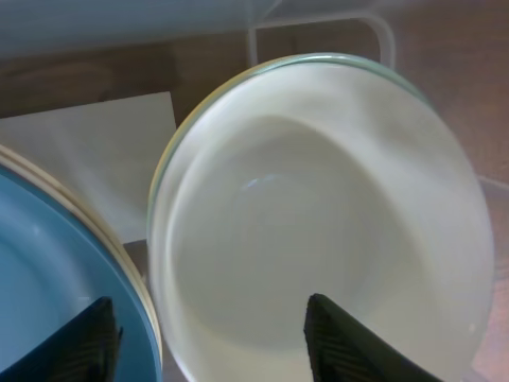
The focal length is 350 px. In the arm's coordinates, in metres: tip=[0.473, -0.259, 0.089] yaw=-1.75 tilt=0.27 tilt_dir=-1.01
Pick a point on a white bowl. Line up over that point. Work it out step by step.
White bowl: at (316, 196)
Where the gripper would land: (179, 210)
Offset right in the image ~ 0.067 m
Offset up in the image ~ 0.010 m
Image right, in the arm's axes = (cos(yaw), sin(yaw)) = (cos(-1.75), sin(-1.75)) = (-0.178, -0.984)
Image up, in the arm's axes = (-sin(yaw), cos(yaw)) = (0.984, -0.178)
Move = offset right * image right + offset up * image up = 0.067 * (-0.178, -0.984) + 0.010 * (0.984, -0.178) = (-0.002, -0.068) m
Target = tip + move = (0.473, -0.259) + (-0.002, -0.068) = (0.471, -0.327) m
Length of the move = sqrt((-0.002)**2 + (-0.068)**2) = 0.068 m
Lined up before the move (within 0.02 m)? 0.068 >= 0.02, so no
